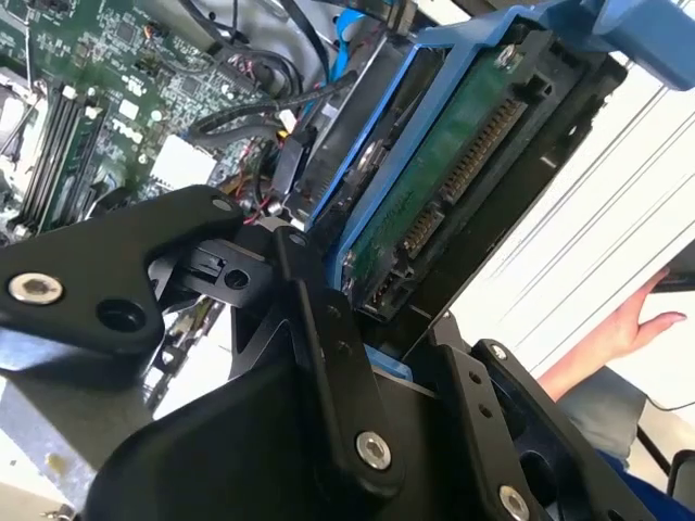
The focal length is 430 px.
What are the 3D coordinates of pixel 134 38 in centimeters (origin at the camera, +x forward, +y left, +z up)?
(33.7, 16.7, 17.3)

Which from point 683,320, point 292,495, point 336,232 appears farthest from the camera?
point 683,320

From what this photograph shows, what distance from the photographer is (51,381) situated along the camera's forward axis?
0.217ft

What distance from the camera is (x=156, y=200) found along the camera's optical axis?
0.330 ft

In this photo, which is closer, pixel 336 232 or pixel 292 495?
pixel 292 495

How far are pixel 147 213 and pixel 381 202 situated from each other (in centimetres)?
6.7

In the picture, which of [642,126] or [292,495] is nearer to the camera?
[292,495]

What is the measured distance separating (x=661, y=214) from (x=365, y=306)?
0.441m

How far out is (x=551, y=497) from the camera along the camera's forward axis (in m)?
0.097

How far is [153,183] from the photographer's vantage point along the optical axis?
1.272 ft

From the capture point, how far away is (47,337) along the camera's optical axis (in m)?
0.062

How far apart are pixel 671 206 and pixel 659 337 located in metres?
0.244

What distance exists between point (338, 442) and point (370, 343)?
5.9cm

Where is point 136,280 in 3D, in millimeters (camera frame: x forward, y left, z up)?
(78, 38, -4)

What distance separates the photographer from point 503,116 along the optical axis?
0.104m

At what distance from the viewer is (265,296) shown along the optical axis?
4.41 inches

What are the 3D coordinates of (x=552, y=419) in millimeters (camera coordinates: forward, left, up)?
(105, -51, -40)

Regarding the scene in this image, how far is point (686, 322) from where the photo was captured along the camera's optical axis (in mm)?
553

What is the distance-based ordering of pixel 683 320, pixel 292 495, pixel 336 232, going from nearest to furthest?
pixel 292 495
pixel 336 232
pixel 683 320

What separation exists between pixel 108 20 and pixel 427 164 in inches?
13.26

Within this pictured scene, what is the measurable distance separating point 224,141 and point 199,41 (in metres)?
0.212

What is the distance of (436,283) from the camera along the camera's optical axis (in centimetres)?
11.8

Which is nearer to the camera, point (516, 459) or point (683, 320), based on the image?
point (516, 459)
